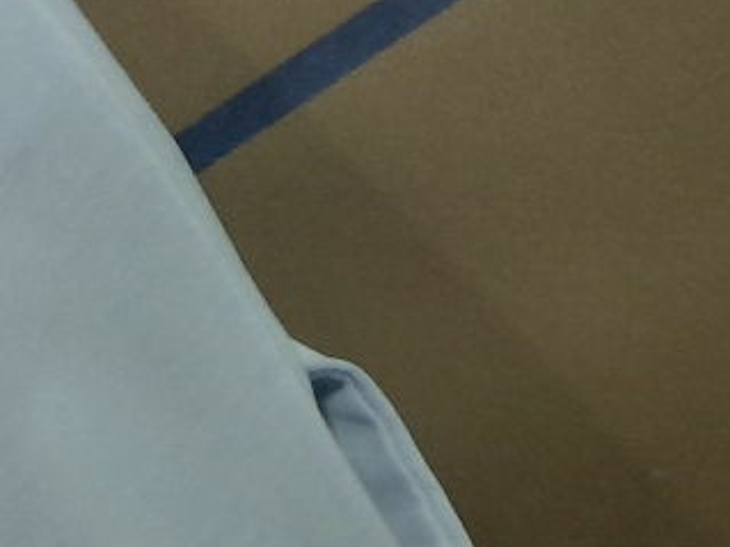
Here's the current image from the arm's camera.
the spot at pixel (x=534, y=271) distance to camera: 20 centimetres
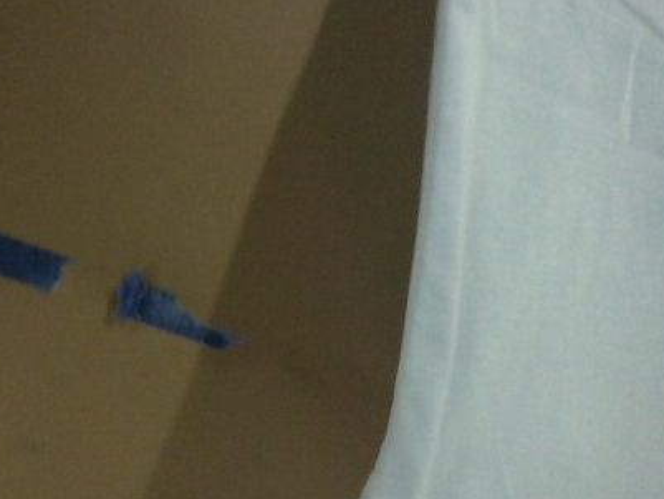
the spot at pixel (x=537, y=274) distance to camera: 23 centimetres
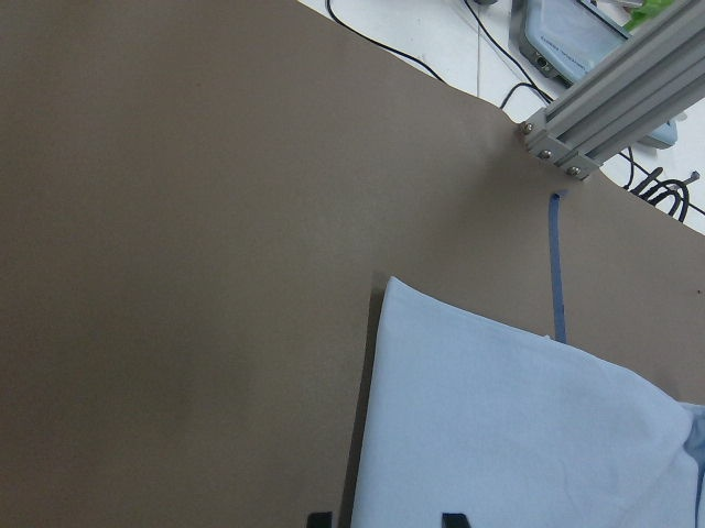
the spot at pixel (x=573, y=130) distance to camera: 40 centimetres
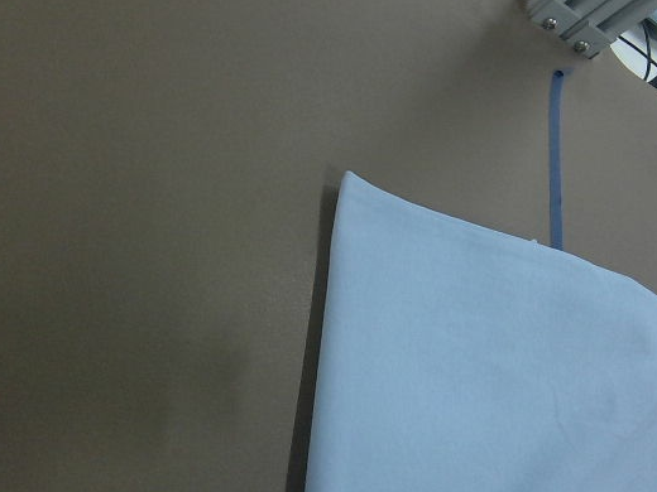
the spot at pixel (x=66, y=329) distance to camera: 20 centimetres
